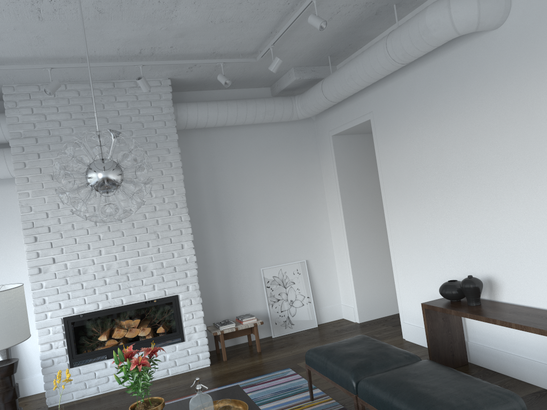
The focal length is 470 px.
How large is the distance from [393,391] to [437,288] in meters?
1.99

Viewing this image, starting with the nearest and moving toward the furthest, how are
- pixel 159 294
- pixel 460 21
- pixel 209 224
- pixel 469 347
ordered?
pixel 460 21, pixel 469 347, pixel 159 294, pixel 209 224

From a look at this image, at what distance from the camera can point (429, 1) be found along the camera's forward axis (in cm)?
412

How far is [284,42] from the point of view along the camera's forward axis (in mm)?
4665

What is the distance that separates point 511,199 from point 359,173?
9.01ft

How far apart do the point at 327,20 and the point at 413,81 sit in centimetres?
100

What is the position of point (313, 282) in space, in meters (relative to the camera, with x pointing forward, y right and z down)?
(6.34, 0.53, 1.04)

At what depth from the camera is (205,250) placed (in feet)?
19.3

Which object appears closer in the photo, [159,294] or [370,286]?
[159,294]

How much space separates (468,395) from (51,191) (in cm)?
414

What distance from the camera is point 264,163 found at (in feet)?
20.4

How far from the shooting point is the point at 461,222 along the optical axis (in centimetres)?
411

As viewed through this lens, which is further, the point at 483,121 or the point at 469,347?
the point at 469,347

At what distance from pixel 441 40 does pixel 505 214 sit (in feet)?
4.67

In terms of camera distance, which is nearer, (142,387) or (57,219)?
(142,387)

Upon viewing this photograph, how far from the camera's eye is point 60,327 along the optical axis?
15.5 feet

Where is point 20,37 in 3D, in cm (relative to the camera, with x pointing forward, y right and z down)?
(369, -198, -131)

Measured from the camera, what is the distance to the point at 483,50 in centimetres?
364

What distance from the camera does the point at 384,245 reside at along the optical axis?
20.6 feet

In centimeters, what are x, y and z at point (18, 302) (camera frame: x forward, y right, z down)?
(175, -94, 36)

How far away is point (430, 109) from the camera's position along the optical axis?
429cm

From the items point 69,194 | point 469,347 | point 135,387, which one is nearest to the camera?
point 69,194

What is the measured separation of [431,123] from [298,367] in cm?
270
